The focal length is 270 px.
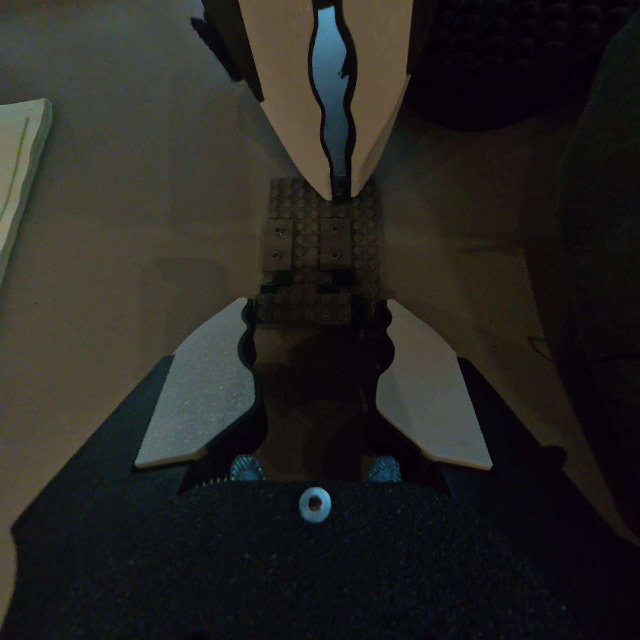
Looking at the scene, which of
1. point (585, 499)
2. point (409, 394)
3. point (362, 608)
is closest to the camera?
point (362, 608)

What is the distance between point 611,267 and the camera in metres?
0.105

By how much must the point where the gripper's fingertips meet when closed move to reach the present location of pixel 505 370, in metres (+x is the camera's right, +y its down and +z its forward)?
(0.094, 0.035, -0.009)

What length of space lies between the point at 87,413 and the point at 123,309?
6.0 centimetres

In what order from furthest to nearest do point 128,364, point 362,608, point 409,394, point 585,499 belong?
point 128,364, point 585,499, point 409,394, point 362,608

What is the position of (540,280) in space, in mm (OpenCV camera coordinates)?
(118, -21, 144)

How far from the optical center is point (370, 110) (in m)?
0.119

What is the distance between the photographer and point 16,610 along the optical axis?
4.0 centimetres

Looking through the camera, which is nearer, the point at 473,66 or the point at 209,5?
the point at 209,5

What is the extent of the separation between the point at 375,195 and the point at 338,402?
12.0cm

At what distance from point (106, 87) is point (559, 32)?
11.89 inches

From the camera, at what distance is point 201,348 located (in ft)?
0.299

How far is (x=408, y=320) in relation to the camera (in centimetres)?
10.9

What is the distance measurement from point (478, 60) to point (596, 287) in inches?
5.79

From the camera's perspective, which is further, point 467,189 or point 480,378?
point 467,189

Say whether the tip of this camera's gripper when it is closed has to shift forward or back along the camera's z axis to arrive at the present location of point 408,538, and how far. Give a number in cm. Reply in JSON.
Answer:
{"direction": "back", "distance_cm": 9.8}

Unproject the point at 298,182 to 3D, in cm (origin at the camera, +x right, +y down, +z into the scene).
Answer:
(-1.3, -8.4, 16.4)

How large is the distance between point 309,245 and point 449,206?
0.086 metres

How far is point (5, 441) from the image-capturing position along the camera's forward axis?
145mm

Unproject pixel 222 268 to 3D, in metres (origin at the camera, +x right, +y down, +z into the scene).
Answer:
(-0.058, -0.031, 0.160)

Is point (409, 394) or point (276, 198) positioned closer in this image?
point (409, 394)

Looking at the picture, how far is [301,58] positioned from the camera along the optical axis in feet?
0.348

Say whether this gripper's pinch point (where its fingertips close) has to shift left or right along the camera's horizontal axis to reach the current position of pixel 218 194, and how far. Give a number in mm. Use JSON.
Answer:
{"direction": "left", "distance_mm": 64}

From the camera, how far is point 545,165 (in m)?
0.159

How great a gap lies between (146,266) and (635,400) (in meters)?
0.241

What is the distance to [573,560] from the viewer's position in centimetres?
4.6

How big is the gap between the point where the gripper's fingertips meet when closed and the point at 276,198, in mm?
72
